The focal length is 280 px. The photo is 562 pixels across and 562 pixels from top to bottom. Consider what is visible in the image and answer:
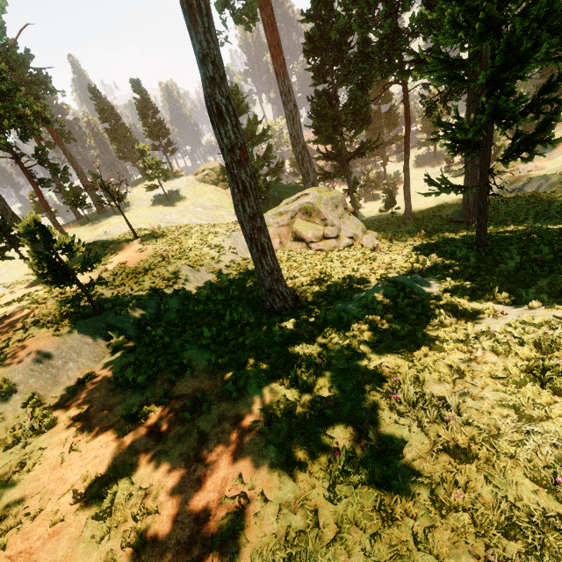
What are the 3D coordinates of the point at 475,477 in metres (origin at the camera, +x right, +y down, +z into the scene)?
(2.41, 2.43, 3.48)

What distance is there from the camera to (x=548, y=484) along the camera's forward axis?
3.31 metres

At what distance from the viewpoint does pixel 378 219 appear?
1449 inches

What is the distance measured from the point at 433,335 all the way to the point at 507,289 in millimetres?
4422

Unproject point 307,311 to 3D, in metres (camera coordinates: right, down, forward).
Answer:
(0.87, 0.98, 9.12)

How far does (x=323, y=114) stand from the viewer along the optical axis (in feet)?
101

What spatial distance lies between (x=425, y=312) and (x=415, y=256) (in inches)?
269

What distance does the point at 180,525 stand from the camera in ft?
13.2

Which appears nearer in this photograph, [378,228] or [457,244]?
[457,244]

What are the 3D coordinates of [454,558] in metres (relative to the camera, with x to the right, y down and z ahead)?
(1.76, 2.83, 2.86)

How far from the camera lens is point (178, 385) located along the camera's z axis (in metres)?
6.91

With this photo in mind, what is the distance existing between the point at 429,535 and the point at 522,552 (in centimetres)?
83

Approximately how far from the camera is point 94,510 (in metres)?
4.59

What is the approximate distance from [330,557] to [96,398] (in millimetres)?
6675

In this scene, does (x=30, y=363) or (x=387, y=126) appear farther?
(x=387, y=126)

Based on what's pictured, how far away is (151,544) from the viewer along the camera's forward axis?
3.92 m

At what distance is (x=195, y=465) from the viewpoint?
15.7ft

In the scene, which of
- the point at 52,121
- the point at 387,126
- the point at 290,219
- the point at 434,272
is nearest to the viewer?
the point at 434,272

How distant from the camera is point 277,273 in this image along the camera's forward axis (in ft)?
28.8

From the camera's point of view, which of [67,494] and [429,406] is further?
[67,494]

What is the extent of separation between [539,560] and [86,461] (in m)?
6.93

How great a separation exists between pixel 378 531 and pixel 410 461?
3.29 feet

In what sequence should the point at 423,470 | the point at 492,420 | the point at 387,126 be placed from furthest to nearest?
the point at 387,126 → the point at 492,420 → the point at 423,470
